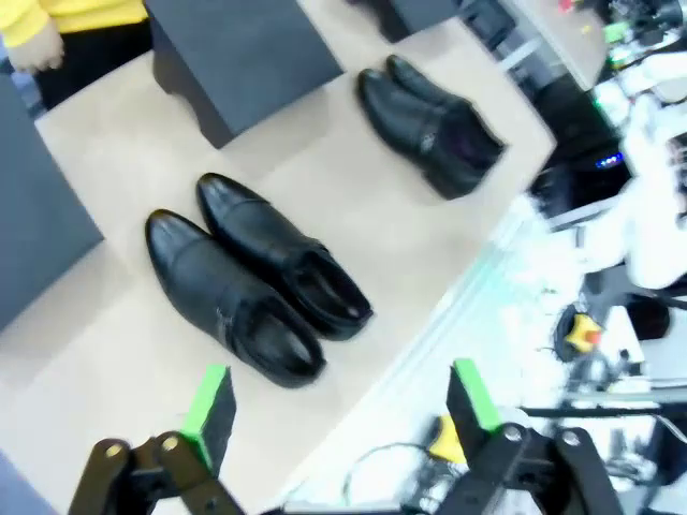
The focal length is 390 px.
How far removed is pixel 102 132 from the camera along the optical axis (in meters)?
0.43

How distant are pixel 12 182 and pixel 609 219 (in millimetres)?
1007

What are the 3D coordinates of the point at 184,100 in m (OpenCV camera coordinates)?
(-0.224, -0.231, 0.488)

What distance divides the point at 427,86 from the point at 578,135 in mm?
1392

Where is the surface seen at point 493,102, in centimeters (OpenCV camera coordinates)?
(34.0, -36.3, 78.3)

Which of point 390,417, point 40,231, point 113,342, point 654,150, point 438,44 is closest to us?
point 40,231

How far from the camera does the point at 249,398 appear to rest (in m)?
0.45

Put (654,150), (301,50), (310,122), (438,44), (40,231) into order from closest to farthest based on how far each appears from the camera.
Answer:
(40,231) → (301,50) → (310,122) → (438,44) → (654,150)

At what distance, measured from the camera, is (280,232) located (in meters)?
0.44

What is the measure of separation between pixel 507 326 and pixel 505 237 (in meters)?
0.22

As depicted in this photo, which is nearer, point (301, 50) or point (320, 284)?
point (320, 284)

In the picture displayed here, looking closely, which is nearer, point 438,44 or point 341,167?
point 341,167

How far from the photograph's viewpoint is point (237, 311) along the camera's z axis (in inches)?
14.80

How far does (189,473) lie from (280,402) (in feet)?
1.33

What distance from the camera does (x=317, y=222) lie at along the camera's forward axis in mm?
539

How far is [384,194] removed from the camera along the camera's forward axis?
0.60 m

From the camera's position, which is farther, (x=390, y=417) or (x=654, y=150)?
(x=654, y=150)

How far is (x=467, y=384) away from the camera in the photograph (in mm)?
116

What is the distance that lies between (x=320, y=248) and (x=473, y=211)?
36.6 centimetres

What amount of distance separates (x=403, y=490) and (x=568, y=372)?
0.59 metres

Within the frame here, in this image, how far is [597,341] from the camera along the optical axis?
2.871ft

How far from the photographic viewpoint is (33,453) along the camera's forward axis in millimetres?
313

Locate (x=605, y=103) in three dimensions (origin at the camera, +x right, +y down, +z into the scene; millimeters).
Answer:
(1219, -740, 1406)
